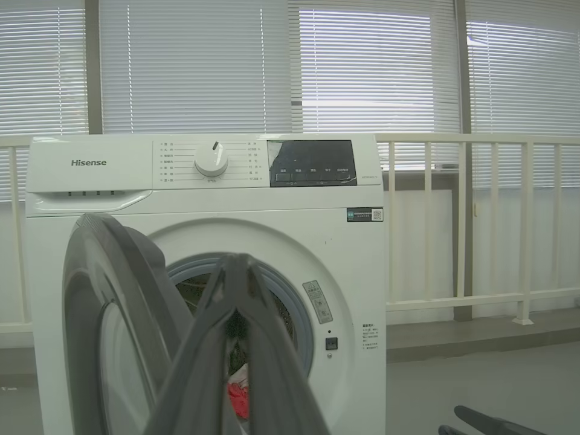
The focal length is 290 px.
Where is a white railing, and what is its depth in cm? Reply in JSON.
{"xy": [525, 293], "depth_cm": 156.7}
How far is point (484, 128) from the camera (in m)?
1.596
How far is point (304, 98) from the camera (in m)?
1.541
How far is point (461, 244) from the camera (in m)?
1.572
